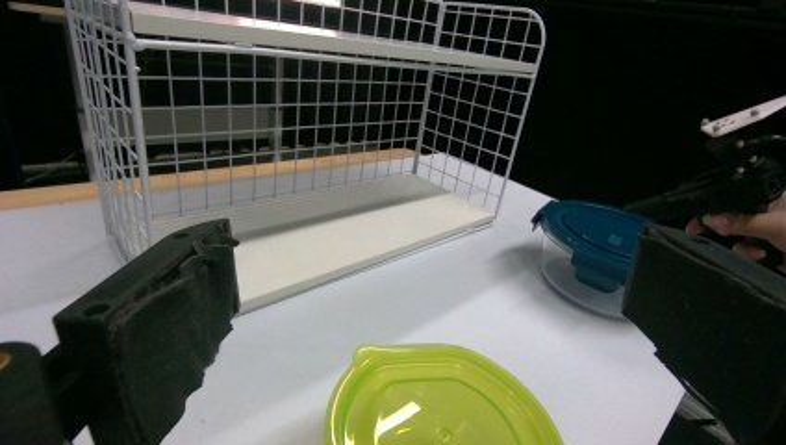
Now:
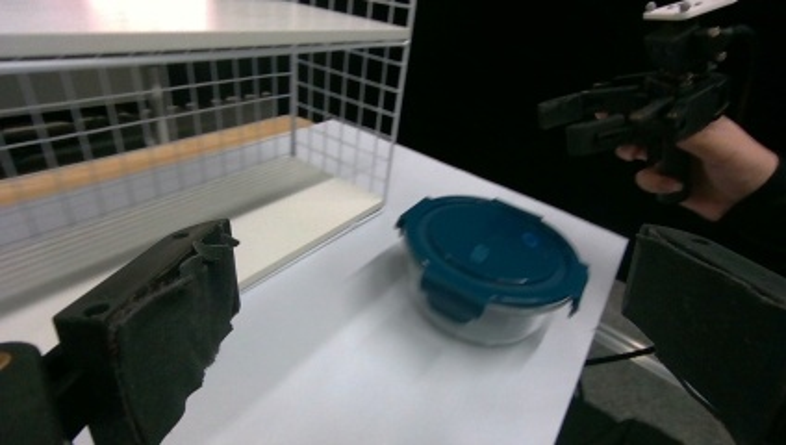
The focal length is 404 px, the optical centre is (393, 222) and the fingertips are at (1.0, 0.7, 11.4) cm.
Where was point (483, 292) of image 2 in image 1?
[624, 263]
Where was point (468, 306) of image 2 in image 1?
[613, 274]
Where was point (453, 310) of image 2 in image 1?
[597, 280]
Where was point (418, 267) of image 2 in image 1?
[563, 245]
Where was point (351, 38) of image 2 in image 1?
[486, 64]
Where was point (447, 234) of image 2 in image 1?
[582, 224]
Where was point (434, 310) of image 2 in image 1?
[577, 283]
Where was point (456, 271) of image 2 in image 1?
[598, 249]
